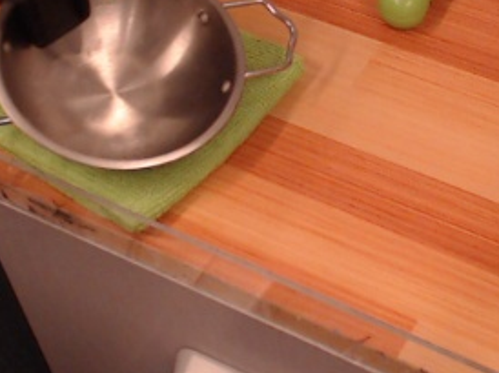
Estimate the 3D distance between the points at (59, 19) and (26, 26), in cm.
1.9
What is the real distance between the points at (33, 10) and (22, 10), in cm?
0.9
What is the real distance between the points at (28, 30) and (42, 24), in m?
0.026
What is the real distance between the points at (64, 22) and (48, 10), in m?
0.011
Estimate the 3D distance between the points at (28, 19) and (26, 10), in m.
0.006
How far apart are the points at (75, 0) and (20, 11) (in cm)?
2.3
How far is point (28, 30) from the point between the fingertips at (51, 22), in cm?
1.0
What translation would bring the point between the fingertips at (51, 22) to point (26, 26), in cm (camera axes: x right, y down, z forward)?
-1.0, 0.2, -0.3
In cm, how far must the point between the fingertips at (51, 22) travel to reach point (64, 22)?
1.2
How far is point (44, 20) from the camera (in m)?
0.431
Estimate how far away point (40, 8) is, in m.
0.426
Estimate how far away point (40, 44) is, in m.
0.444
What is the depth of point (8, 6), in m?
0.444
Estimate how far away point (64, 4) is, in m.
0.445
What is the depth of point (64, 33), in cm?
45.0
